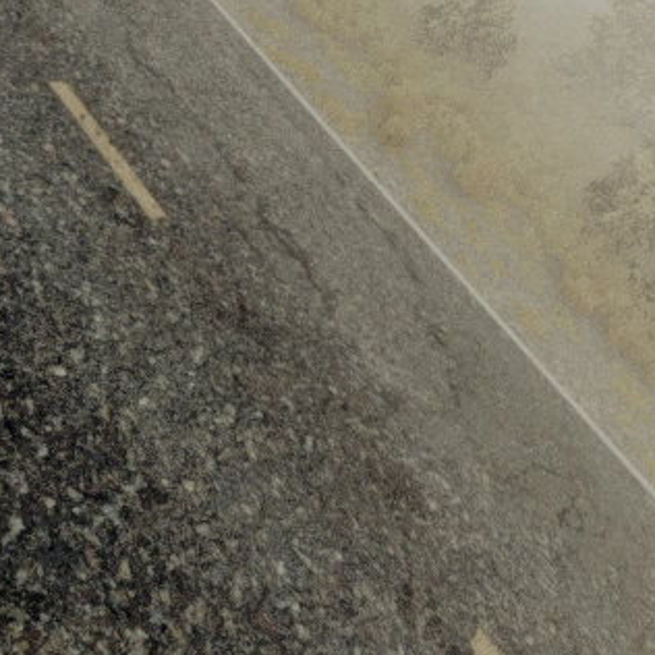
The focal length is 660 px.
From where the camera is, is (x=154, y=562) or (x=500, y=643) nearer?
(x=154, y=562)

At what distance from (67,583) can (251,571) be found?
1101mm

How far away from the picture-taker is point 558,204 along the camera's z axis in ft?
38.7

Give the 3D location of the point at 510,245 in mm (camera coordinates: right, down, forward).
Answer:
(2820, -1309, 10013)

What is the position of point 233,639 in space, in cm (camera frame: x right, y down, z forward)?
(-53, 174, 415)

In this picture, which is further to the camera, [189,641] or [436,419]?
[436,419]

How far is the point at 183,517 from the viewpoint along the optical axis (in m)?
4.38

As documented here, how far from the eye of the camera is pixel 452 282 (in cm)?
805

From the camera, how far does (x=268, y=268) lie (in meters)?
6.18

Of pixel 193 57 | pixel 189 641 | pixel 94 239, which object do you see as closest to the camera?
pixel 189 641

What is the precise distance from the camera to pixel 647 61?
16828mm

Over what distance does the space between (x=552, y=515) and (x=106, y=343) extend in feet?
14.0

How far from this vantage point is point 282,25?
10.4 m

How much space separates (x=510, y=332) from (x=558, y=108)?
395 inches

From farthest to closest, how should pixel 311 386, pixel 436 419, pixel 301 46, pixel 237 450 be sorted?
pixel 301 46, pixel 436 419, pixel 311 386, pixel 237 450

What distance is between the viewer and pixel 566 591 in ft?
19.2

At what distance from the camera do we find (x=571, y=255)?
10.5m

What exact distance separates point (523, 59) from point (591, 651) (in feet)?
49.9

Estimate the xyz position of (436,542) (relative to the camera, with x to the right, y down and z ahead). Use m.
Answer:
(0.84, 1.59, 5.37)

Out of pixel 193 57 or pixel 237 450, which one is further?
pixel 193 57

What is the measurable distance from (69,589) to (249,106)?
572 centimetres

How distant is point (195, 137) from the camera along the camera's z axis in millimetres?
6771

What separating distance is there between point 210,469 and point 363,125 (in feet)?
21.5
